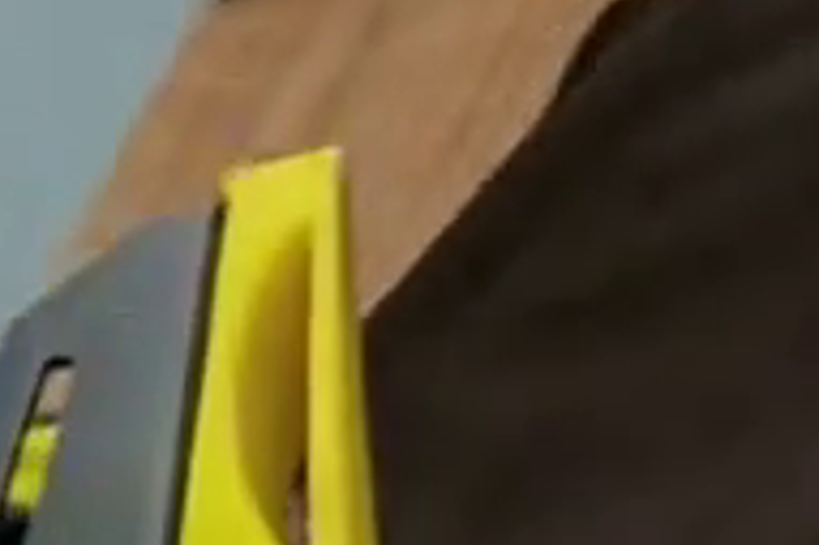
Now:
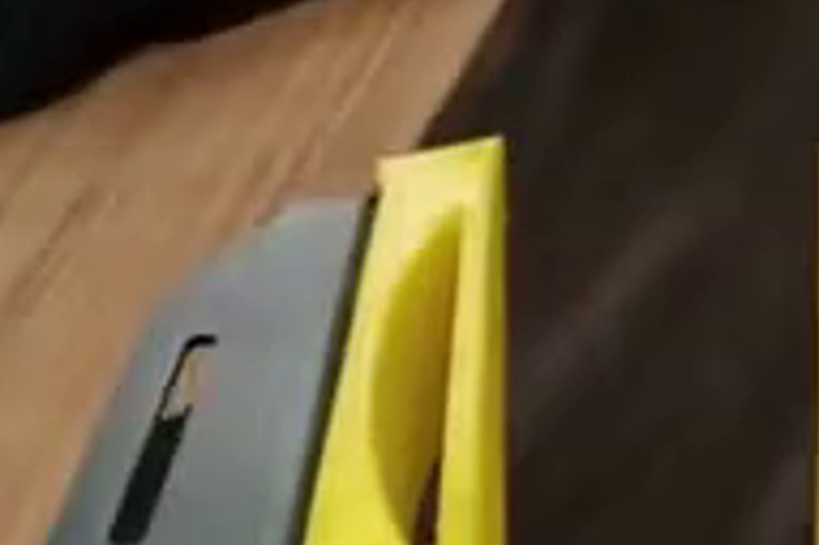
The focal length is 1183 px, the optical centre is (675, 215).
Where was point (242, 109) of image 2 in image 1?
out of view
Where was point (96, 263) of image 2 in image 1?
[397, 71]
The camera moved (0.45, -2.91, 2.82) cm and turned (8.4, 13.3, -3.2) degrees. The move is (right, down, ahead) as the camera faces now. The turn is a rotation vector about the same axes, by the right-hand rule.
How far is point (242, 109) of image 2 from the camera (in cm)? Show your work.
Same point in image 1: out of view, so can't triangulate
Depth by eye ≈ 68.7 cm
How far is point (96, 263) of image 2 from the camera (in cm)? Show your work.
Same point in image 1: (397, 71)
Lens distortion: too large to triangulate
Depth by eye ≈ 65.7 cm
